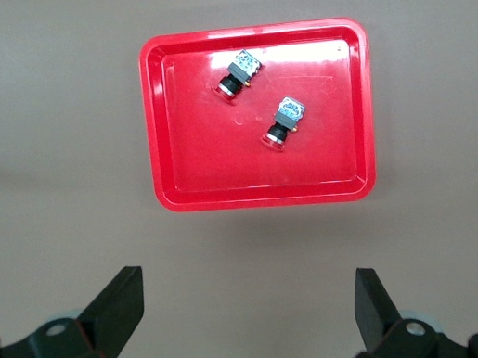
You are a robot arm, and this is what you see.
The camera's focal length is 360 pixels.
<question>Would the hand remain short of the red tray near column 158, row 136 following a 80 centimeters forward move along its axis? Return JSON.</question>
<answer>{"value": false}</answer>
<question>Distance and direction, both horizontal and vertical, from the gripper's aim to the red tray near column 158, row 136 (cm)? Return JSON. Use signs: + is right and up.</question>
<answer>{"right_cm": -16, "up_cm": 3}</answer>
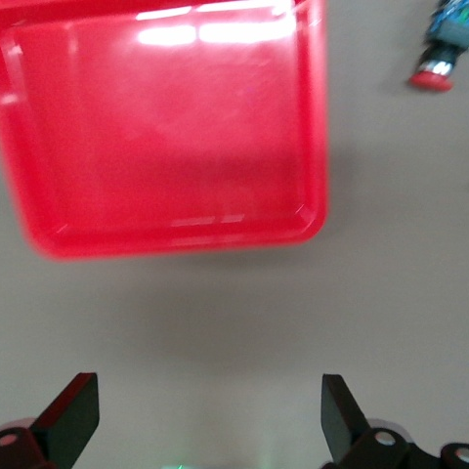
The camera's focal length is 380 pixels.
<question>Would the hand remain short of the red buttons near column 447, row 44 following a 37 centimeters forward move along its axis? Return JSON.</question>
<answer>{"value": false}</answer>
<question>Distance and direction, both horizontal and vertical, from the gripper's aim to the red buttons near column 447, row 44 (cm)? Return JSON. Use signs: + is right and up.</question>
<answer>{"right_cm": 20, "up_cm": 22}</answer>
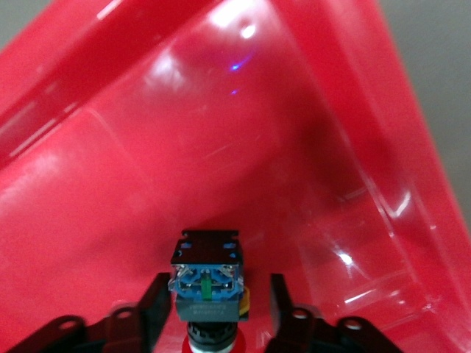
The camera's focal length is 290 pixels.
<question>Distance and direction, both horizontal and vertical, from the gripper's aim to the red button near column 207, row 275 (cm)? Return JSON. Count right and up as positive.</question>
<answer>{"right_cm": 0, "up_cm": 2}</answer>
